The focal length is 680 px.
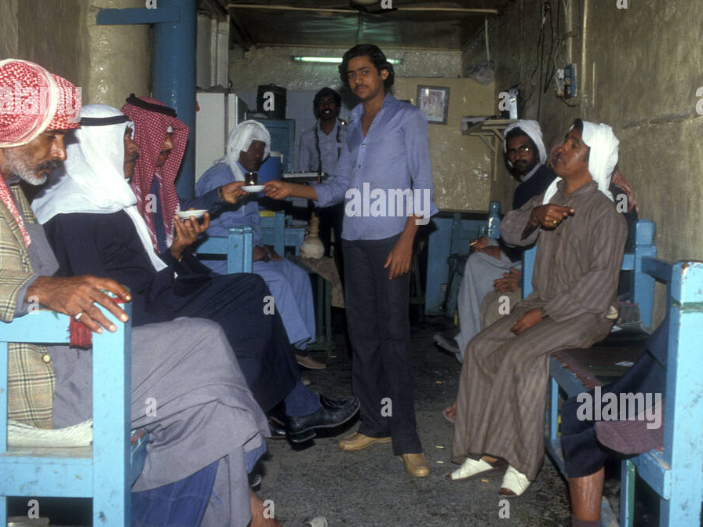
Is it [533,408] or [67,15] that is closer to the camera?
[533,408]

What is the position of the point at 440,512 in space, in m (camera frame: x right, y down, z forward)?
(0.36, 1.00, 2.78)

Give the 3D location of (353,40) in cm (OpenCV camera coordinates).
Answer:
(3, -316, 958)

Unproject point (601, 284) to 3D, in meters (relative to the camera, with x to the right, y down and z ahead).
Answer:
(1.07, 0.09, 2.88)

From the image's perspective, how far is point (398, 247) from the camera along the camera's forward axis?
307 cm

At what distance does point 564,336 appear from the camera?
2.86 m

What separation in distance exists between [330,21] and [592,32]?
4607 mm

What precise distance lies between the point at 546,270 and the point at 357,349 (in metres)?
0.98

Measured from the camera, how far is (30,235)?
2132 millimetres

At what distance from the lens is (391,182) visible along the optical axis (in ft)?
10.4

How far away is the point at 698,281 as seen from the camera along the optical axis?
150 centimetres

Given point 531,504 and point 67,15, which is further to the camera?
point 67,15

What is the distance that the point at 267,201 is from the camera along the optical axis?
6.17 metres

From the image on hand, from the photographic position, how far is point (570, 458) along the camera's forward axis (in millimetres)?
2152

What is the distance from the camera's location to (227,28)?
25.9 feet

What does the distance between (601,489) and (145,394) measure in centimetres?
148

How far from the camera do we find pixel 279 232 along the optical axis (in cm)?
525

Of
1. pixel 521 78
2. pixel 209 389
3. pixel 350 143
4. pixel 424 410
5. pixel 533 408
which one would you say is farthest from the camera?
pixel 521 78

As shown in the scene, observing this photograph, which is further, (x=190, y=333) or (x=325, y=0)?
(x=325, y=0)

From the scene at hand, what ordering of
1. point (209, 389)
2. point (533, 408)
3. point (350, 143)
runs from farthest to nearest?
1. point (350, 143)
2. point (533, 408)
3. point (209, 389)

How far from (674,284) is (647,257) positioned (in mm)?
1522

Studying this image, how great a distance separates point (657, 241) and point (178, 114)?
3607 mm

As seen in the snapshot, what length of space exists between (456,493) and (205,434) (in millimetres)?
1377
